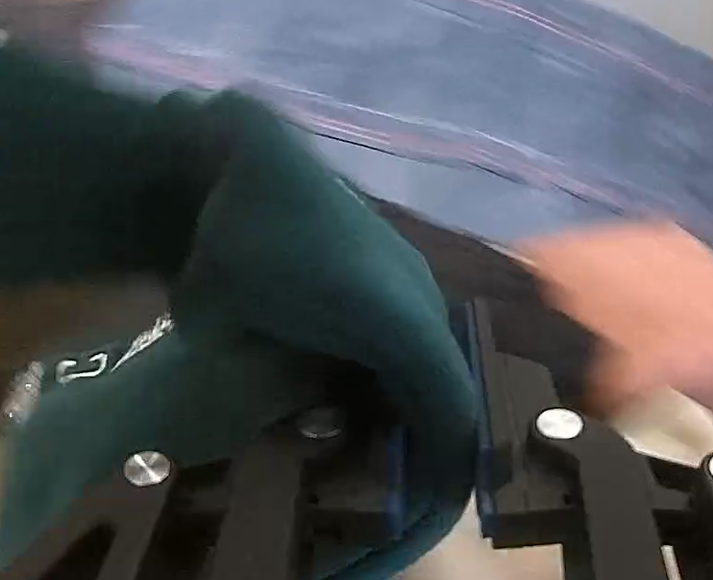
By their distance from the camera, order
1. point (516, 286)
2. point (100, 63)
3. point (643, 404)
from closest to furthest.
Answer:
point (643, 404) < point (516, 286) < point (100, 63)

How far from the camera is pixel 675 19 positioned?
1187mm

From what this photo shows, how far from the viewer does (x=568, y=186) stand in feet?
3.474

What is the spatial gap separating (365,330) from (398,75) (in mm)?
1015

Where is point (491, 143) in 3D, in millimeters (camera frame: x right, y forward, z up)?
(260, 1038, 281)

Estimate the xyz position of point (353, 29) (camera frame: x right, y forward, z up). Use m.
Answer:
(-0.014, 0.986, 0.489)

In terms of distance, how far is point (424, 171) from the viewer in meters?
1.013

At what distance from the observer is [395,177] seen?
1.005 m

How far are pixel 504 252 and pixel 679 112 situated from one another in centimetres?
88.6

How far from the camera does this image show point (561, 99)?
41.76 inches

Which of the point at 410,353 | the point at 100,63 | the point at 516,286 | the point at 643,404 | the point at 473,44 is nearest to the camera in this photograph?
the point at 410,353

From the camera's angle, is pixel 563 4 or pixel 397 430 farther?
pixel 563 4

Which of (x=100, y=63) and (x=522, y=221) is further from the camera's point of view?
(x=522, y=221)

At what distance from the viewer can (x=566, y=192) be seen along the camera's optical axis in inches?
41.63

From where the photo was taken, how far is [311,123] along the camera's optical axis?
3.206 ft

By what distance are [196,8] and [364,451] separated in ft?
3.430

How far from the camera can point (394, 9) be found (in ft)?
3.264

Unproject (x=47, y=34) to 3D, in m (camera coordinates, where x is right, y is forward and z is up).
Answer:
(-0.623, 0.895, 0.452)

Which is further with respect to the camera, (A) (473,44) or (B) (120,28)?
(A) (473,44)

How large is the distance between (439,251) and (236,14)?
2.410ft

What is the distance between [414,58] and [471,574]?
94.0 centimetres

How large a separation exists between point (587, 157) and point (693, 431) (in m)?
0.827

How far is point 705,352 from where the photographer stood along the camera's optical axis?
434 mm
